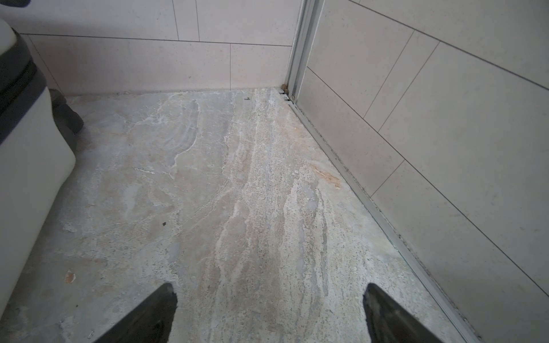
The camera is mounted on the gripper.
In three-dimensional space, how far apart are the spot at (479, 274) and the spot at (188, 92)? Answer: About 51.4 cm apart.
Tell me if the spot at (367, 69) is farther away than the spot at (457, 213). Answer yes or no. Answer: Yes.
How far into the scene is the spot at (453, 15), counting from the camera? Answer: I'd say 21.0 cm.
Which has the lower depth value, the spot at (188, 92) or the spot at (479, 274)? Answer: It's the spot at (479, 274).
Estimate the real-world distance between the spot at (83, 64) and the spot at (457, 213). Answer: Around 60.2 cm, point to point.
